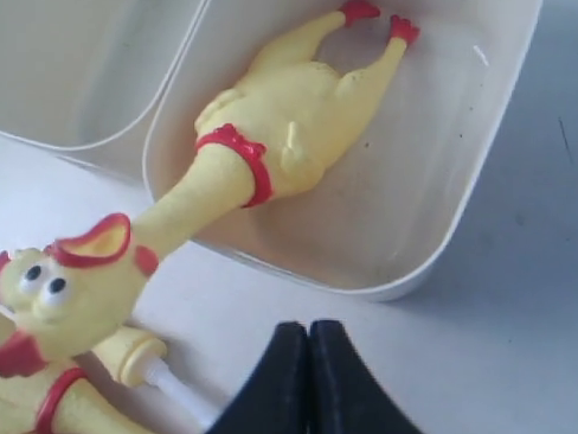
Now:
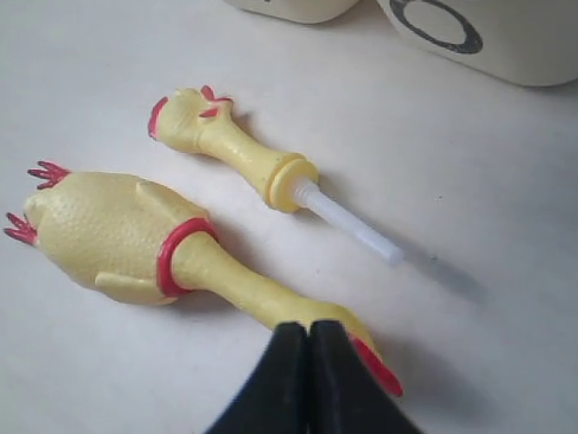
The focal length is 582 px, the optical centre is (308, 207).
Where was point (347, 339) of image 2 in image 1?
on the gripper
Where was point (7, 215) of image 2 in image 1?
out of view
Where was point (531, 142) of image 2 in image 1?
[345, 324]
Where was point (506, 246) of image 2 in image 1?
hidden
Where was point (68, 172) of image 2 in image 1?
out of view
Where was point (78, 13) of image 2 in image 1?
out of view
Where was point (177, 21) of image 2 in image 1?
[10, 158]
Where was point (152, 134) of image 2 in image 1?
out of view
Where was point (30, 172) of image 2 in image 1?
out of view
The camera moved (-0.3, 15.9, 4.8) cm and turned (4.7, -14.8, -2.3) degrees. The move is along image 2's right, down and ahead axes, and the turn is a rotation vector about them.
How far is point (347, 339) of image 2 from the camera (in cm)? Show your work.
In image 1: it moves with the camera, so can't triangulate
Depth by eye ≈ 10.8 cm
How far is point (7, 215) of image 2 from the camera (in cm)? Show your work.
In image 1: out of view, so can't triangulate
Depth by eye ≈ 52.9 cm
